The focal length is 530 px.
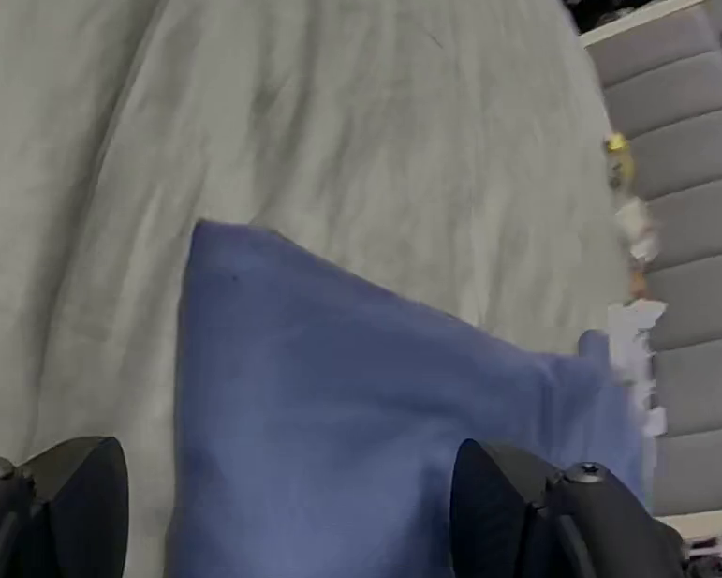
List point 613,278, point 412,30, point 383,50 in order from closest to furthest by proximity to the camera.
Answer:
point 383,50 → point 412,30 → point 613,278

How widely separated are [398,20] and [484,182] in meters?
0.102

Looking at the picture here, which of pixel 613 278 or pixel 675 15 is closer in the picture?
pixel 613 278

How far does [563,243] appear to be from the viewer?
17.76 inches

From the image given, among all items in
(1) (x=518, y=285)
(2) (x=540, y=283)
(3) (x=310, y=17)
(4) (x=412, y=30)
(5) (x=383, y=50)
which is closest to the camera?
(3) (x=310, y=17)

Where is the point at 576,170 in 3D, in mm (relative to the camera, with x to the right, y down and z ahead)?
(257, -132, 591)

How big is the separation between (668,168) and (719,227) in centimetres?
17.2

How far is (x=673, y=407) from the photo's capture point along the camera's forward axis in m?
0.930

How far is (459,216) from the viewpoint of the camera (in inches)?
9.75

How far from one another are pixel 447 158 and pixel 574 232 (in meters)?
0.315

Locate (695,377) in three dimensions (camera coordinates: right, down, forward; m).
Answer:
(0.653, 0.190, 0.918)

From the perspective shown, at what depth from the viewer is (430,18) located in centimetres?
26.9

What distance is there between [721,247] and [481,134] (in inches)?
35.46

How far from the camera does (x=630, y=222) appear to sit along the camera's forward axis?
0.891 metres

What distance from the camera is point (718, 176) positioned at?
3.080 ft

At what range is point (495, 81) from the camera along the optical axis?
14.05 inches

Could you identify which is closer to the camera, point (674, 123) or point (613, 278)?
point (613, 278)

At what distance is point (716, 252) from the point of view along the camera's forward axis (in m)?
0.926

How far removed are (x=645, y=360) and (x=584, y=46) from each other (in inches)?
31.22

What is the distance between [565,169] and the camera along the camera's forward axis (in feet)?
1.752

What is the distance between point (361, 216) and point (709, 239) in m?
1.037

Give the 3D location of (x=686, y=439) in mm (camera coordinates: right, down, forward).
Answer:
(631, 308, 902)

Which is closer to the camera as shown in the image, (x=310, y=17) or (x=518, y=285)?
(x=310, y=17)
